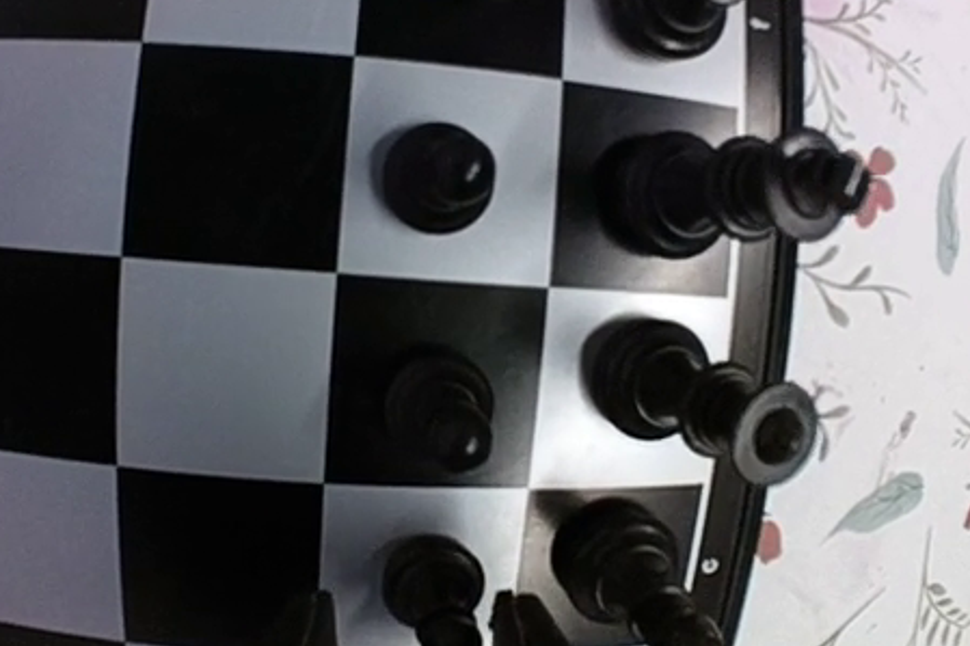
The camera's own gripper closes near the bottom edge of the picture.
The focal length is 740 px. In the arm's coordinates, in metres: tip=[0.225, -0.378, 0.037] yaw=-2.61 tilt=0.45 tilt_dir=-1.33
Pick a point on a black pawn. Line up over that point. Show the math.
Black pawn: at (435, 584)
Going straight down, the gripper lands at: (413, 618)
Gap right in the picture: about 0.004 m
Gap up in the picture: about 0.002 m
Picture right, in the arm's axes = (cos(yaw), sin(yaw)) = (cos(-2.61), sin(-2.61)) = (-0.862, -0.507)
Picture up, in the arm's axes = (-sin(yaw), cos(yaw)) = (0.507, -0.862)
Move = gap right * picture right + gap up * picture up = 0.004 * (-0.862, -0.507) + 0.002 * (0.507, -0.862) = (-0.002, -0.004) m
Target = tip + move = (0.225, -0.378) + (-0.002, -0.004) = (0.223, -0.382) m
Length of the move = sqrt((-0.002)^2 + (-0.004)^2) = 0.004 m
Lined up before the move (within 0.02 m)? 0.004 < 0.02, so yes
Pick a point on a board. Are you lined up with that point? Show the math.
Board: at (89, 14)
Going straight down, the gripper lands at: (413, 618)
Gap right in the picture: about -0.046 m
Gap up in the picture: about 0.087 m
Picture right, in the arm's axes = (cos(yaw), sin(yaw)) = (cos(-2.61), sin(-2.61)) = (-0.862, -0.507)
Picture up, in the arm's axes = (-sin(yaw), cos(yaw)) = (0.507, -0.862)
Move = gap right * picture right + gap up * picture up = -0.046 * (-0.862, -0.507) + 0.087 * (0.507, -0.862) = (0.084, -0.052) m
Target = tip + move = (0.225, -0.378) + (0.084, -0.052) = (0.309, -0.430) m
Length of the move = sqrt(0.084^2 + (-0.052)^2) = 0.099 m
Lined up (within 0.02 m)? 0.099 >= 0.02, so no
